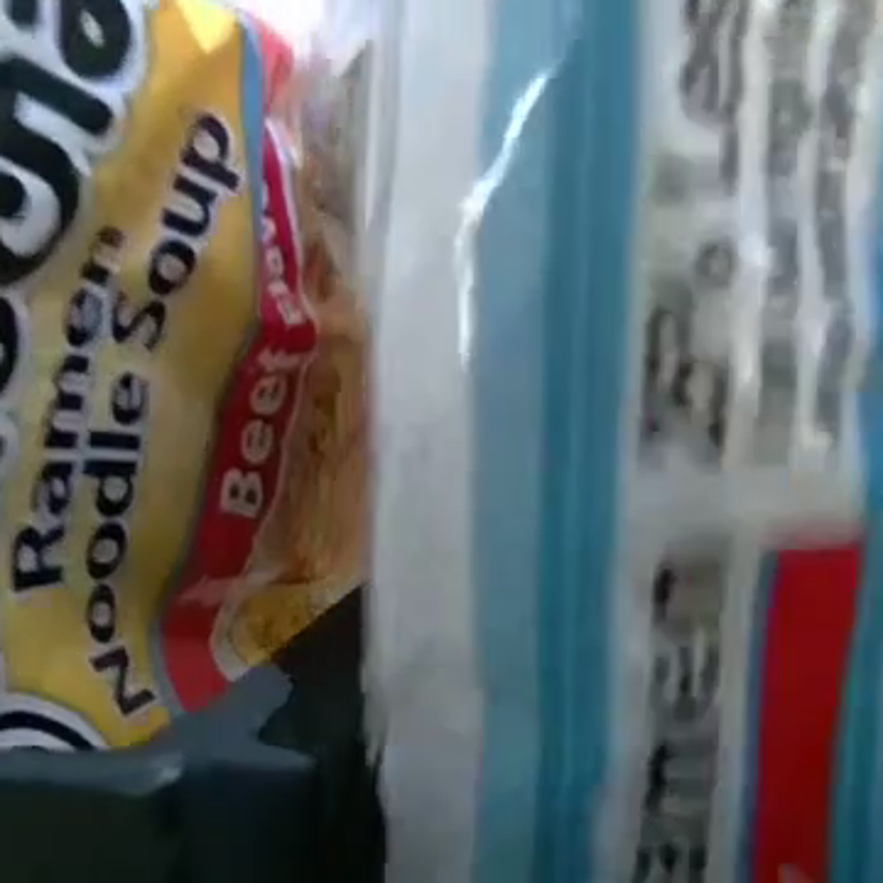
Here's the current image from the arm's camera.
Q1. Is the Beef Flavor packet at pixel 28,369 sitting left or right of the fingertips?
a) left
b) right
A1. a

